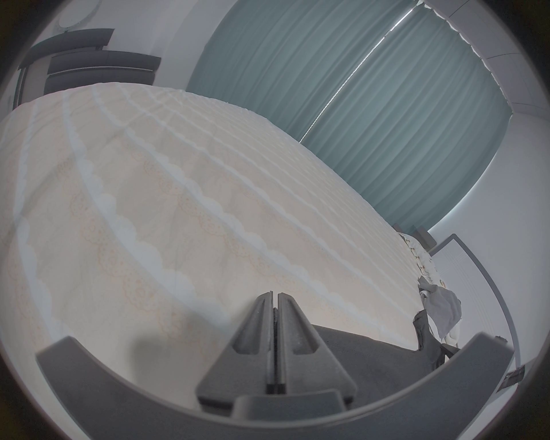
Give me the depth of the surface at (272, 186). 0.249 m
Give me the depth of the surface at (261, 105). 1.268 m
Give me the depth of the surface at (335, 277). 0.180 m
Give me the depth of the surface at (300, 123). 1.244 m
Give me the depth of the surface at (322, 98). 1.080 m
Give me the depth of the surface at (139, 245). 0.080 m
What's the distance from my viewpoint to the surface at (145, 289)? 0.067 m
